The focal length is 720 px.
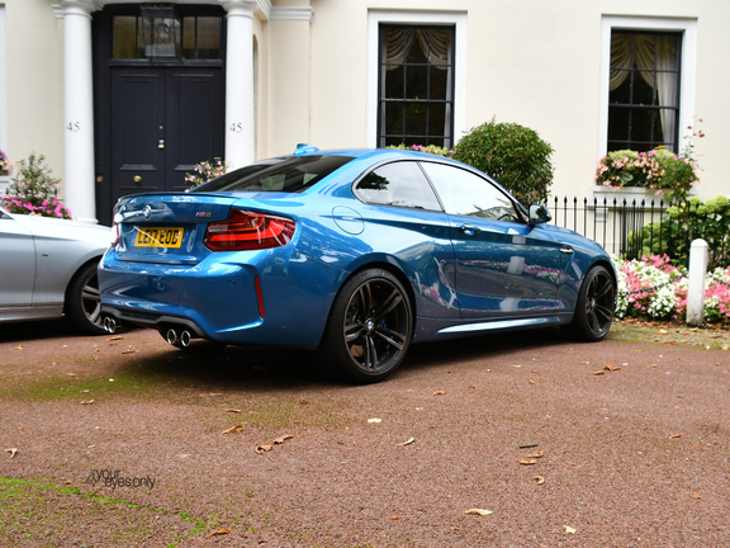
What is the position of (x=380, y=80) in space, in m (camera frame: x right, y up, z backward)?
(0.27, 3.35, -12.55)

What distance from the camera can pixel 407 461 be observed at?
10.2 ft

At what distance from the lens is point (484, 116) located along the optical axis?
12405mm

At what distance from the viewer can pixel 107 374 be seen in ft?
15.4

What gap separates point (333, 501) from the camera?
2.66 metres

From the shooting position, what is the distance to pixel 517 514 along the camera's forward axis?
2594 millimetres

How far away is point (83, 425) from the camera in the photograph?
3.52 metres

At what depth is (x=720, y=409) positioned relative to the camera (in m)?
4.23

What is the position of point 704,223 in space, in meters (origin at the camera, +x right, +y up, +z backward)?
(4.91, 0.73, -10.52)

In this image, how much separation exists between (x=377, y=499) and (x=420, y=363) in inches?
106

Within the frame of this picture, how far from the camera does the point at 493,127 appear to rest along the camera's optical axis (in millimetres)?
10490

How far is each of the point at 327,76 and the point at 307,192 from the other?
830cm

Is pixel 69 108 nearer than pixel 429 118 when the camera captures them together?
Yes

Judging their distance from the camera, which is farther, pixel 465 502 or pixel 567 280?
pixel 567 280

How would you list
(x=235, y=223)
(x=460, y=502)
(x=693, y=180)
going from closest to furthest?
(x=460, y=502) < (x=235, y=223) < (x=693, y=180)

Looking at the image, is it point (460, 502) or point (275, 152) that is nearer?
point (460, 502)

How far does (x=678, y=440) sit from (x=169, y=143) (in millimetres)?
9491

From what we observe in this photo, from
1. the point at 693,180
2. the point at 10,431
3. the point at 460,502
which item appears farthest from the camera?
the point at 693,180

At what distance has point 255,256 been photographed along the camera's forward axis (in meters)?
3.98

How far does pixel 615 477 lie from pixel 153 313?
103 inches

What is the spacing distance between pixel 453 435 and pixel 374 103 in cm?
962

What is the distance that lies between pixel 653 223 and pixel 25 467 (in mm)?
10505

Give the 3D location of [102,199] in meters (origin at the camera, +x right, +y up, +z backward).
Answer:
(-4.12, 1.16, -11.30)
